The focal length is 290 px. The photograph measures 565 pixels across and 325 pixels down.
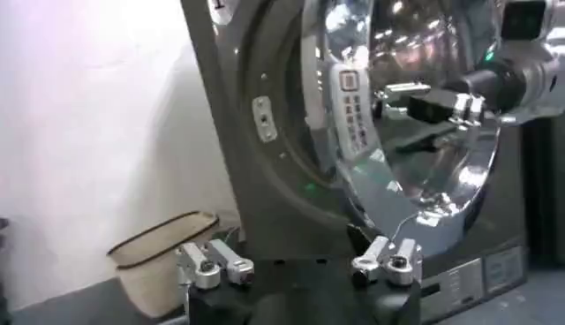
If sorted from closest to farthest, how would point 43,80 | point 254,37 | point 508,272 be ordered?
point 254,37
point 508,272
point 43,80

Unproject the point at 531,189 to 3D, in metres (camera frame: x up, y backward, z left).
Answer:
(-0.069, -0.745, -0.646)

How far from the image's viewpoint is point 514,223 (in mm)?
719

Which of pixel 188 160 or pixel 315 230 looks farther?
pixel 188 160

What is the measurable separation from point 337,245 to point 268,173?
21.5 centimetres

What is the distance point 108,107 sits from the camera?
51.27 inches

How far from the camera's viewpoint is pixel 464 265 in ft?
2.236

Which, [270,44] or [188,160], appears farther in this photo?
[188,160]

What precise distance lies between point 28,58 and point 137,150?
553 millimetres

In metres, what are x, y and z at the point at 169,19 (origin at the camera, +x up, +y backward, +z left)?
(0.642, -1.302, 0.502)

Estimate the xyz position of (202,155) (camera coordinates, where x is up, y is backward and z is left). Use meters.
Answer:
(0.034, -1.437, 0.385)

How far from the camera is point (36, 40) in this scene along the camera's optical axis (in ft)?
3.923

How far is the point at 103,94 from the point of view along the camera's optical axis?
129.0 centimetres

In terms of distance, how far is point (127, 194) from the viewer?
1.388 meters

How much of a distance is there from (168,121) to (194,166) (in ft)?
0.810

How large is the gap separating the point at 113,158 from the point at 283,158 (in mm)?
1089

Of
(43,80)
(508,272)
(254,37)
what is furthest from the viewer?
(43,80)

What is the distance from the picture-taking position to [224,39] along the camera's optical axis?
1.706 feet

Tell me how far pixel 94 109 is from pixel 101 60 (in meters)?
0.215

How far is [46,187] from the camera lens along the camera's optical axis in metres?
1.307

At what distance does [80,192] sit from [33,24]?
2.370 feet

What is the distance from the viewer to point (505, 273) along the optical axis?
0.721 meters

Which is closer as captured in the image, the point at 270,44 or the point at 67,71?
the point at 270,44
